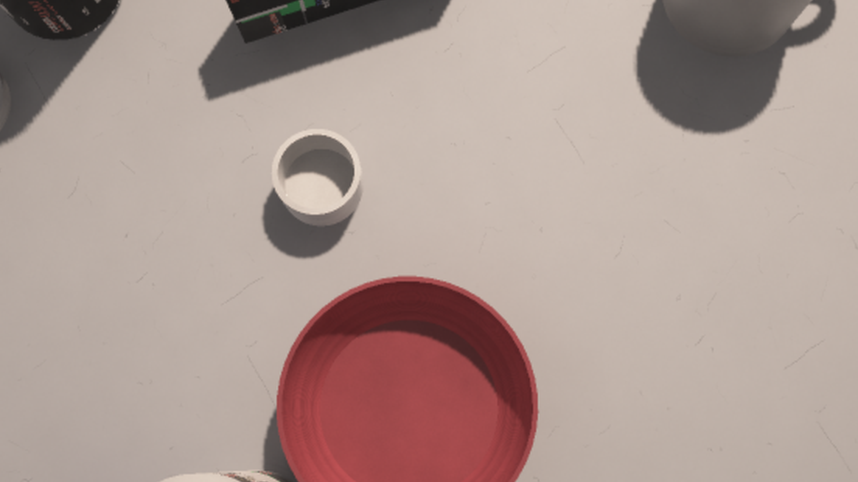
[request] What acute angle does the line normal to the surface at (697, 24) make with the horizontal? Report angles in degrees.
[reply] 0 deg
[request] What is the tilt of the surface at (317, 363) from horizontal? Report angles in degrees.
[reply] 53 deg
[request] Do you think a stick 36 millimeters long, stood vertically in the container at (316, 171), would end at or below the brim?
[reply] no
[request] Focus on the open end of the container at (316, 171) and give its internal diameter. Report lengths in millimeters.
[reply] 43 millimeters
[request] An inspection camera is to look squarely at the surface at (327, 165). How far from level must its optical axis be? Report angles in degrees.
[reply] 90 deg
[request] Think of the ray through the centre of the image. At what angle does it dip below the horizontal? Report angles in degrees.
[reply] 77 deg
